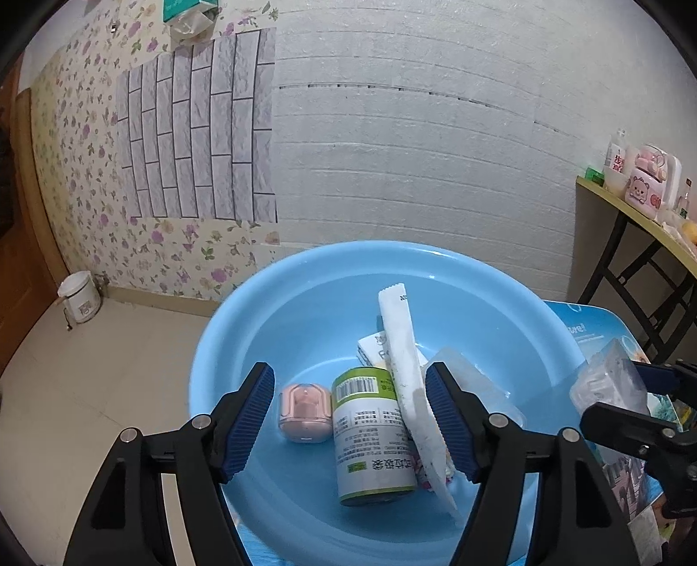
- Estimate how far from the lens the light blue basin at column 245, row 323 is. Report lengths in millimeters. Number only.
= 170
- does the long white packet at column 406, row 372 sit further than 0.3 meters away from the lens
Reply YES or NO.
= NO
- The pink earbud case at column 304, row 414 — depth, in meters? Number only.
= 0.173
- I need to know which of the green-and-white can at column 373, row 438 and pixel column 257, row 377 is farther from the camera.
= green-and-white can at column 373, row 438
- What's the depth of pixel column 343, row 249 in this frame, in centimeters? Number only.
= 24.2
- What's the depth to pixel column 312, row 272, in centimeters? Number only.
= 22.8
